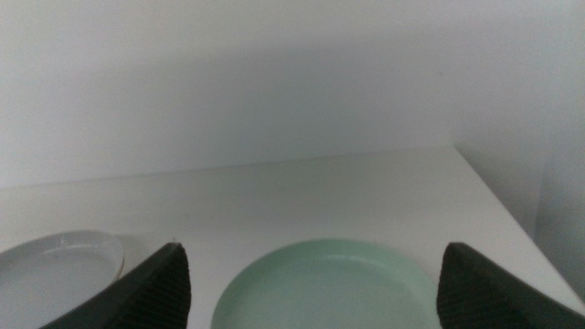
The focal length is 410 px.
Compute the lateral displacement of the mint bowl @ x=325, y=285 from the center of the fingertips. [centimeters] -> right 2.5
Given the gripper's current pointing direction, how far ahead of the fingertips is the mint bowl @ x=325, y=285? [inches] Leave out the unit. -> 8.7
